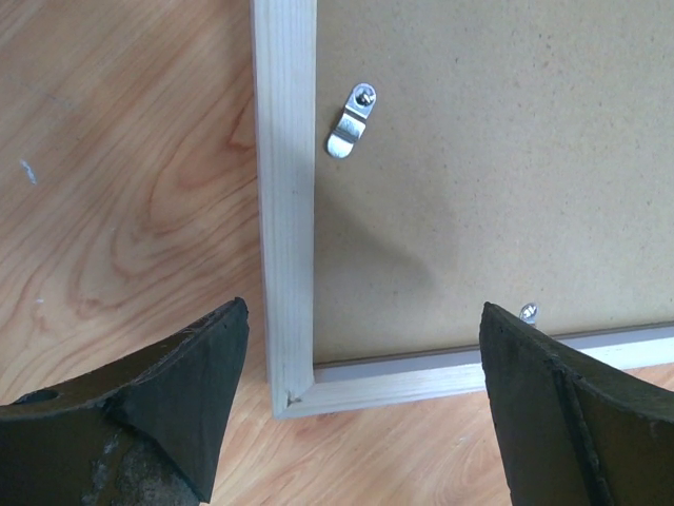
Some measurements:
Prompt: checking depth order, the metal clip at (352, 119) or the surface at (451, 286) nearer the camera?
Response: The metal clip at (352, 119)

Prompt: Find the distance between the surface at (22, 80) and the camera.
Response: Roughly 12.6 centimeters

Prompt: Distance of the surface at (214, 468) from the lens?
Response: Roughly 11.9 centimeters

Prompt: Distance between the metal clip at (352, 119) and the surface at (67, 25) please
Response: Roughly 8.0 centimeters

